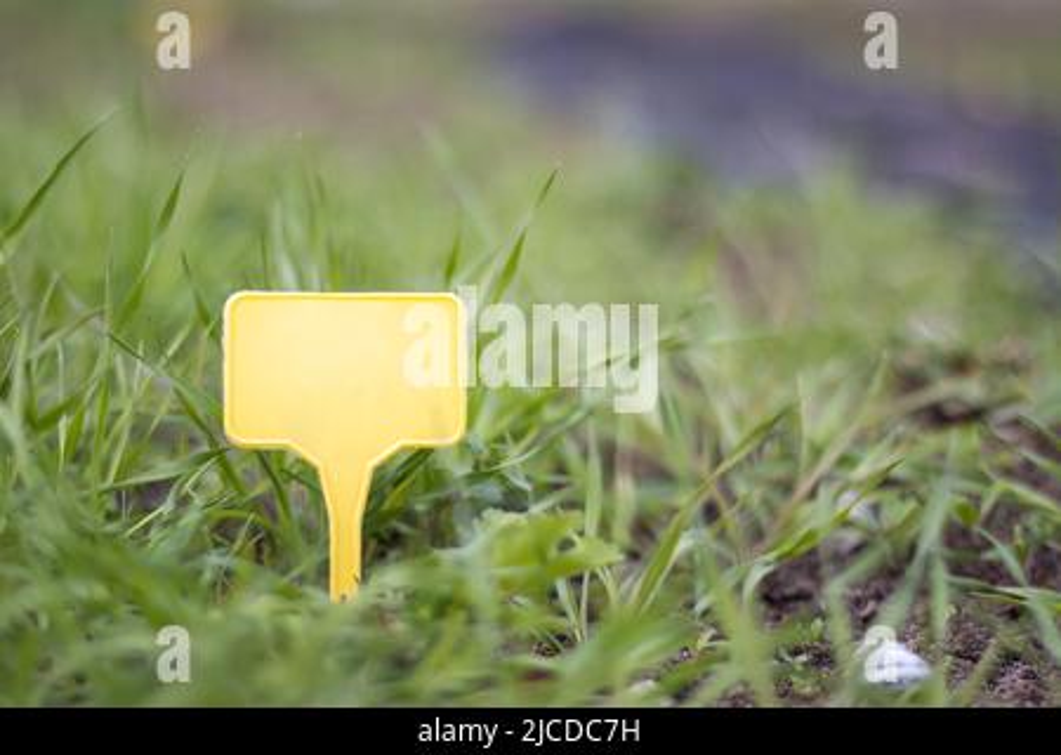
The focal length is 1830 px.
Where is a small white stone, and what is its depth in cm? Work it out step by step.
Pixel: (890, 659)
Edge pixels: (864, 640), (923, 680)
Size in pixels = sqrt((923 - 864)**2 + (680 - 640)**2) = 71 px
Real size ~ 1.7 cm
Depth = focal length * real size / size in pixels = 1830 * 1.7 / 71 = 43.8 cm
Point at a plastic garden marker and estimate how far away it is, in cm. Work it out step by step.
Pixel: (343, 390)
Edge pixels: (333, 293), (354, 591)
Size in pixels = sqrt((354 - 333)**2 + (591 - 293)**2) = 299 px
Real size ~ 7.3 cm
Depth = focal length * real size / size in pixels = 1830 * 7.3 / 299 = 44.7 cm
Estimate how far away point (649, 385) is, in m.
0.56
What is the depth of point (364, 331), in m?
0.45
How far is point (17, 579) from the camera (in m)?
0.43
